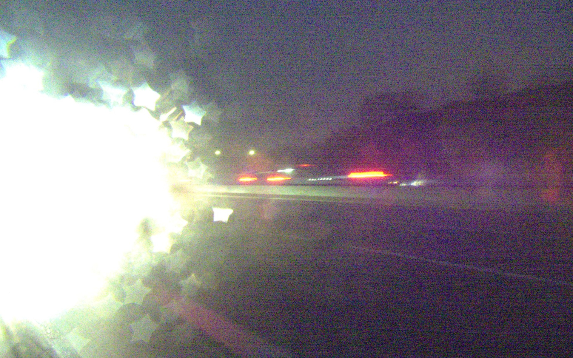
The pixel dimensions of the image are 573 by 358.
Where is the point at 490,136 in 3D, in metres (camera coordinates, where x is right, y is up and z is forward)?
(26.84, 5.24, 38.39)

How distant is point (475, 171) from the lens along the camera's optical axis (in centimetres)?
3660

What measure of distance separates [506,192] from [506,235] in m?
5.73

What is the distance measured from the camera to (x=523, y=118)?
39322 mm

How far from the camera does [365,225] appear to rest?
894cm

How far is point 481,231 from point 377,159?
47995 mm

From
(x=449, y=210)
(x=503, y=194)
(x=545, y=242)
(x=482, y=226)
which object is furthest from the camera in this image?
(x=449, y=210)

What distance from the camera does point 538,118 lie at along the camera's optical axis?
3807 centimetres

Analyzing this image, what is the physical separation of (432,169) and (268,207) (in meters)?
34.5

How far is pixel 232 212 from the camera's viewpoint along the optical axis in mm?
13131

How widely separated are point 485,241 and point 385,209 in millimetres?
6353

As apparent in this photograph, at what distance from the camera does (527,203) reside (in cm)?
1112

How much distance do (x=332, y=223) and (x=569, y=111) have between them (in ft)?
124

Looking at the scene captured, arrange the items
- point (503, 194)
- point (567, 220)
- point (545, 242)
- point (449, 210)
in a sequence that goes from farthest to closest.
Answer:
point (449, 210)
point (503, 194)
point (567, 220)
point (545, 242)

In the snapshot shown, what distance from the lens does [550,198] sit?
35.0ft

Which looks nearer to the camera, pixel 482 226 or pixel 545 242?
pixel 545 242

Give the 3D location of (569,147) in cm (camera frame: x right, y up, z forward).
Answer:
(3075, 314, 3180)

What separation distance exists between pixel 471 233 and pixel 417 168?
40.2 metres

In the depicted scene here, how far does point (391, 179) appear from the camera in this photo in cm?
1940

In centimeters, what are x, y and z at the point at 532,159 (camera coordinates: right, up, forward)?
(2779, 198, 3305)

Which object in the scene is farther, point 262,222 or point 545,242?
point 262,222

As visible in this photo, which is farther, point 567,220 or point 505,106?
point 505,106

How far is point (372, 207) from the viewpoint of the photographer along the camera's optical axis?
49.6ft
